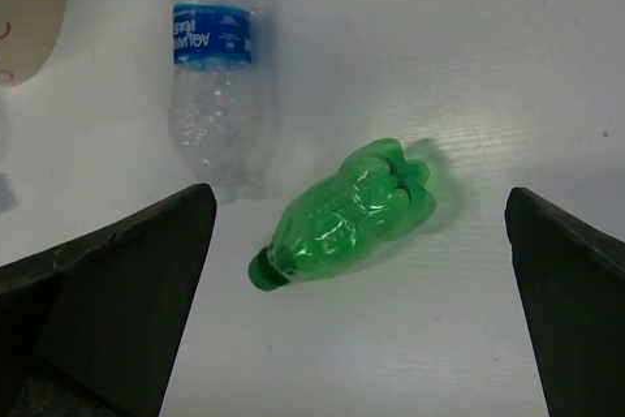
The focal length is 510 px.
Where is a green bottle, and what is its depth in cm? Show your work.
Pixel: (373, 202)
Endpoints: (314, 185), (364, 260)
Apparent size = sqrt((364 - 314)^2 + (260 - 185)^2) = 90 px
True size: about 5.8 cm
Depth = focal length * true size / apparent size = 510 * 5.8 / 90 = 32.9 cm
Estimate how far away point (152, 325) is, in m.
0.113
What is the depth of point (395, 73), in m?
0.352
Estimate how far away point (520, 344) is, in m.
0.317
